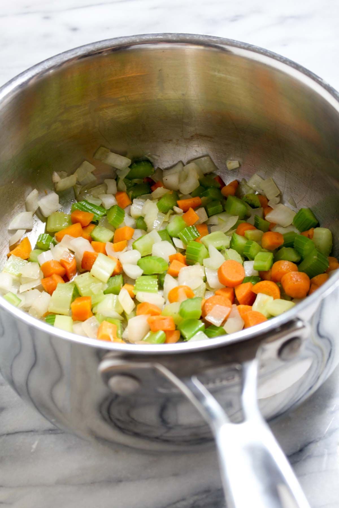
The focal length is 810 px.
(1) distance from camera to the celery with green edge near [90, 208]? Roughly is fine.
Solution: about 45 cm
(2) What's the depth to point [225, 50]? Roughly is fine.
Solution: about 40 cm
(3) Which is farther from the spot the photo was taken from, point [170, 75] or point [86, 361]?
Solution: point [170, 75]
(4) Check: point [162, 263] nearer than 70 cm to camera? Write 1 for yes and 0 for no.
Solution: 1
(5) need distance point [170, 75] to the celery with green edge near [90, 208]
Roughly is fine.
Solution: about 8 cm
